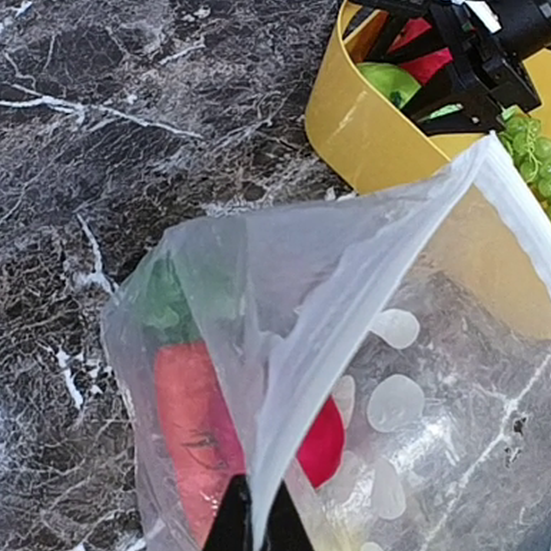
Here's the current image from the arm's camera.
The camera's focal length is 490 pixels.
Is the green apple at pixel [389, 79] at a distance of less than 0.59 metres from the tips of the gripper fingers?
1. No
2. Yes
2. Yes
